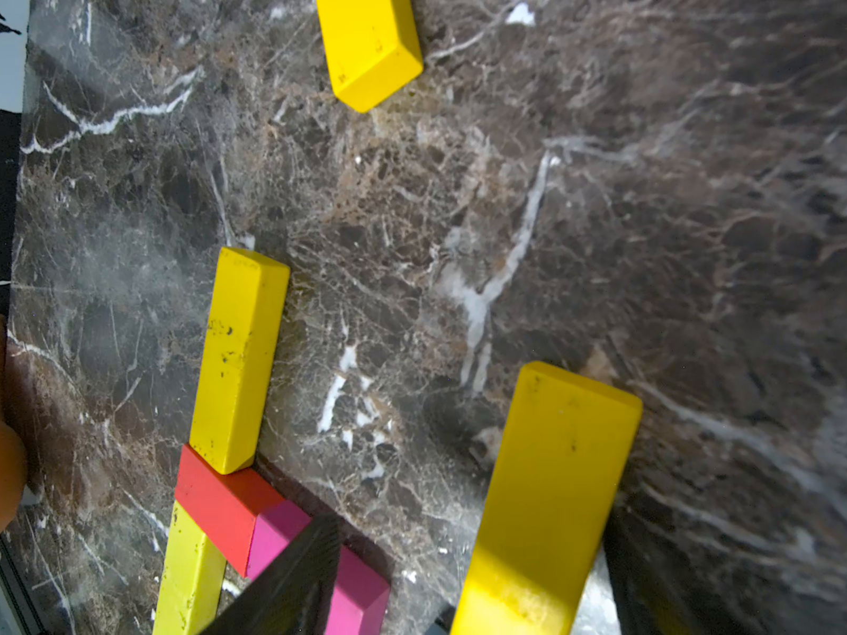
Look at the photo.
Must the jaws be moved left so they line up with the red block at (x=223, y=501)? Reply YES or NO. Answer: YES
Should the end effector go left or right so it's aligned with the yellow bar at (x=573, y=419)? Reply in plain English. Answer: To reach the yellow bar at (x=573, y=419), the hand has to go right.
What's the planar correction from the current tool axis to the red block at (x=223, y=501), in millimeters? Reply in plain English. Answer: The sideways and vertical offset from the gripper's axis to the red block at (x=223, y=501) is 107 millimeters to the left and 45 millimeters down.
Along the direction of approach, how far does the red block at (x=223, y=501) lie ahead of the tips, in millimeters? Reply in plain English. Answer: Measured along the approach axis, the fingertips are short of the red block at (x=223, y=501) by 44 millimeters.
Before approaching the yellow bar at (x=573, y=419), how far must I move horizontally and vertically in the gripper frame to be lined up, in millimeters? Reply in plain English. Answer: Aligning the claw with the yellow bar at (x=573, y=419) in the gripper frame takes 25 millimeters to the right and 30 millimeters up.
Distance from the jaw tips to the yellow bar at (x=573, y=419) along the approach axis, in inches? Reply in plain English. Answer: Along the tool axis, the yellow bar at (x=573, y=419) sits beyond the tool tip by 0.2 inches.
